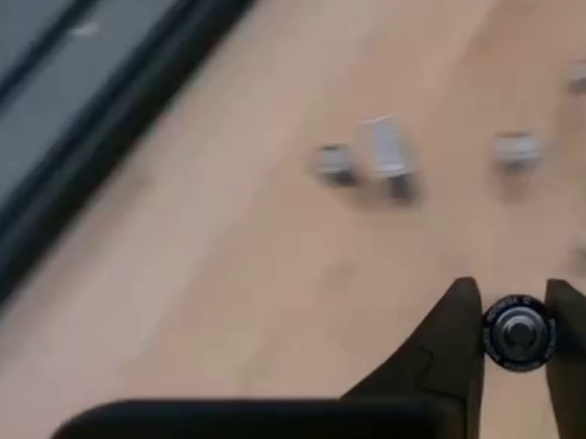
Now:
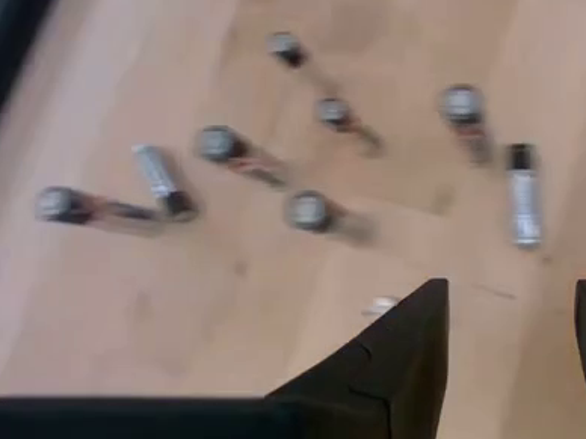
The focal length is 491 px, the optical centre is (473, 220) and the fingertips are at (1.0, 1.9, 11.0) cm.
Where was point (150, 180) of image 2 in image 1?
[384, 156]
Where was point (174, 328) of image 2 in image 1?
[370, 306]
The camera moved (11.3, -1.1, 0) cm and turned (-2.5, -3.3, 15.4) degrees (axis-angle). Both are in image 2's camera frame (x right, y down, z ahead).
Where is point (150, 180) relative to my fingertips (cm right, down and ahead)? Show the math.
Match in image 1: (384, 156)
Lens distortion: small
Corrected for the turn = (384, 156) rotated by (2.5, 3.3, -15.4) degrees = (396, 157)
Disparity in x = 396 − 150 = 246 px
Pixels from centre = 396 − 473 = -77 px
Depth = (focal length × move right − pixels from centre × move ahead) / disparity = (491 × 11.3 − (-77) × 0) / 246 = (5548.3 − 0) / 246 = 5548.3 / 246 = 22.6 cm
Right of the camera ≈ -15.1 cm
Down from the camera ≈ -1.9 cm
From the fingertips = (right, down, depth) − fingertips = (-15.1, -1.9, 22.6) − (1.0, 1.9, 11.0) = (-16.1, -3.8, 11.6) cm
Between the fingers? no
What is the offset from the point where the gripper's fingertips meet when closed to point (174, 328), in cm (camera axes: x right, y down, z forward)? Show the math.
Match in image 1: (370, 306)
Lens distortion: small
Corrected for the turn = (370, 306) rotated by (2.5, 3.3, -15.4) degrees = (423, 304)
Disparity in x = 423 − 174 = 249 px
Pixels from centre = 423 − 473 = -50 px
Depth = (focal length × move right − pixels from centre × move ahead) / disparity = (491 × 11.3 − (-50) × 0) / 249 = (5548.3 − 0) / 249 = 5548.3 / 249 = 22.3 cm
Right of the camera = (x − centre x) × depth / focal length = (174 − 473) × 22.3 / 491 = -13.6 cm
Down from the camera = (y − centre y) × depth / focal length = (328 − 220) × 22.3 / 491 = 4.9 cm
From the fingertips = (right, down, depth) − fingertips = (-13.6, 4.9, 22.3) − (1.0, 1.9, 11.0) = (-14.6, 3.0, 11.3) cm
Between the fingers? no
